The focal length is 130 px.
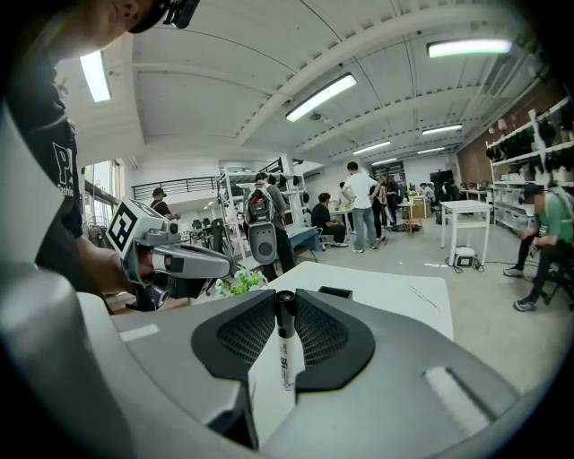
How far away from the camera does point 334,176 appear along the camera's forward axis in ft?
17.57

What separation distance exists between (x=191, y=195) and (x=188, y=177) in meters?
1.14

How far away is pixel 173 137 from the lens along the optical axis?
6.302 ft

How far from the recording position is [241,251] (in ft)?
7.42

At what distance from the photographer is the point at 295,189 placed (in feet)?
11.08

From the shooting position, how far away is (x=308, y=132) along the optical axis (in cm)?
308.8

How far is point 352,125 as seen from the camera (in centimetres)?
266.7

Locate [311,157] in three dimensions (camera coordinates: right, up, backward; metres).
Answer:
(0.896, 2.454, -4.562)

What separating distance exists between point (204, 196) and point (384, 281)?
925.7 cm

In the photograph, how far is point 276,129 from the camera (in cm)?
275.6

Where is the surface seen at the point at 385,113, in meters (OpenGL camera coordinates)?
(2.151, 2.449, -2.063)

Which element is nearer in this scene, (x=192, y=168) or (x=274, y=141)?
(x=274, y=141)

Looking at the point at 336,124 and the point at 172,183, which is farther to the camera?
the point at 172,183

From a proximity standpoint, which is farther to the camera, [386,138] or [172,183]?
[172,183]

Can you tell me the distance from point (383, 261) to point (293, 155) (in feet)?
12.21

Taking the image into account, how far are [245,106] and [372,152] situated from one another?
213.41 inches

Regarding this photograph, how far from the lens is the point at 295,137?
3.27 metres

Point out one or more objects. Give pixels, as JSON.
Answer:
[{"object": "pen", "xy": [286, 351]}]
